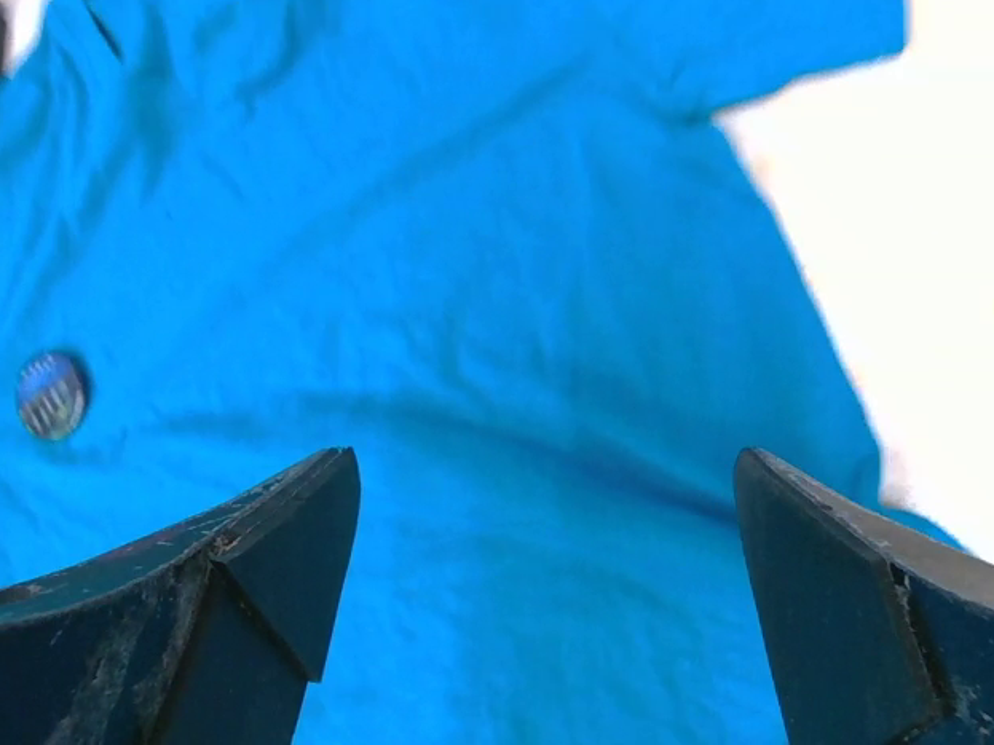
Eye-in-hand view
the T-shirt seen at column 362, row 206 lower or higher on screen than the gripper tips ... higher
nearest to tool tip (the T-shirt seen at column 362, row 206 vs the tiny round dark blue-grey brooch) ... T-shirt
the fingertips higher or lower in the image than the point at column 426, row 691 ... higher
